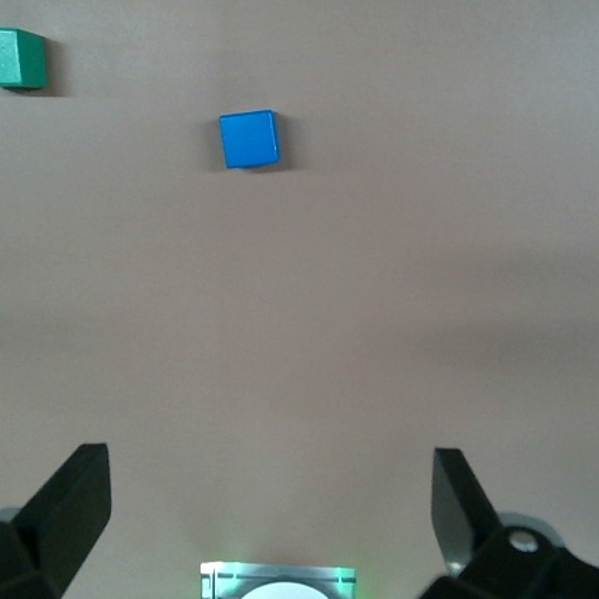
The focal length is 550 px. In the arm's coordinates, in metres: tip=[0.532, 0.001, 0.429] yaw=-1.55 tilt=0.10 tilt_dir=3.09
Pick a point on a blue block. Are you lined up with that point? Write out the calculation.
Blue block: pixel (248, 133)
Where the gripper would land: (302, 227)
Offset right in the image ≈ -0.048 m
Offset up in the image ≈ 0.099 m
Image right, in the arm's axes = (cos(yaw), sin(yaw)) = (cos(-1.55), sin(-1.55)) = (0.021, -1.000)
Image up, in the arm's axes = (-sin(yaw), cos(yaw)) = (1.000, 0.021)
Move = offset right · image right + offset up · image up = -0.048 · (0.021, -1.000) + 0.099 · (1.000, 0.021) = (0.098, 0.050) m
Goal = tip + move = (0.532, 0.001) + (0.098, 0.050) = (0.630, 0.051) m
Distance to move = √(0.098² + 0.050²) = 0.110 m
Lined up (within 0.02 m)? 0.110 ≥ 0.02, so no
